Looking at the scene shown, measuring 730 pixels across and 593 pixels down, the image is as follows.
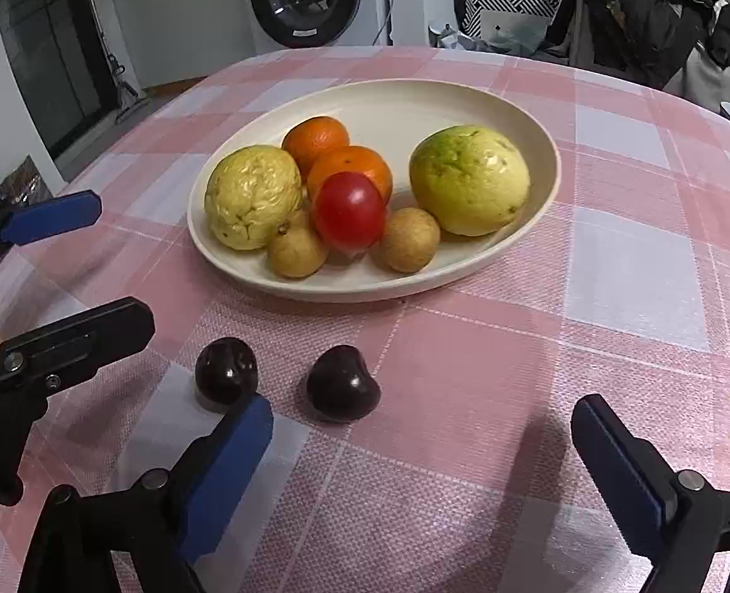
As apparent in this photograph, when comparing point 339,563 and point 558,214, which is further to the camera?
point 558,214

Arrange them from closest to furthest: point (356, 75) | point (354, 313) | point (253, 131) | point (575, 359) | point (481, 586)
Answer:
point (481, 586)
point (575, 359)
point (354, 313)
point (253, 131)
point (356, 75)

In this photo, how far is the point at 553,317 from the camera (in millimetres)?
144

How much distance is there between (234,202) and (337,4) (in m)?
1.579

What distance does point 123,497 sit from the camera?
0.194 feet

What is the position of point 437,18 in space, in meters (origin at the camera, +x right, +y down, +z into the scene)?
(0.269, -1.212, 1.335)

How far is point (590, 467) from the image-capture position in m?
0.087

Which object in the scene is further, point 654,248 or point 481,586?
point 654,248

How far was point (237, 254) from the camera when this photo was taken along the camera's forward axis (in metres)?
0.178

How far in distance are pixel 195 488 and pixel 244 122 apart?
314mm

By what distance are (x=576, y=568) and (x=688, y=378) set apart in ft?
0.297

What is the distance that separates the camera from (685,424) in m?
0.103

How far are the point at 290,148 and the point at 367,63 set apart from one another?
0.240 meters

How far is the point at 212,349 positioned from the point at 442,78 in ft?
1.004

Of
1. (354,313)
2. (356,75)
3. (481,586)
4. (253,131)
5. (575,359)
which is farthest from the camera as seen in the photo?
(356,75)

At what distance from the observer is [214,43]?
1720mm

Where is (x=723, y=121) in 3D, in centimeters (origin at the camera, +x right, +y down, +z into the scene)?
(38.1, -19.6, 24.6)

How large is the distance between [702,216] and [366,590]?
0.261 meters

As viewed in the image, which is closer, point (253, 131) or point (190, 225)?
point (190, 225)

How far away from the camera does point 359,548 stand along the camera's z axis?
0.103m

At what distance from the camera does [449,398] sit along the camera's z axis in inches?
5.15

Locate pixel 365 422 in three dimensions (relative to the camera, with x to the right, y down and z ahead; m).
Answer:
(-0.001, 0.044, 0.131)

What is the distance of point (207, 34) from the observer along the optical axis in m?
1.675
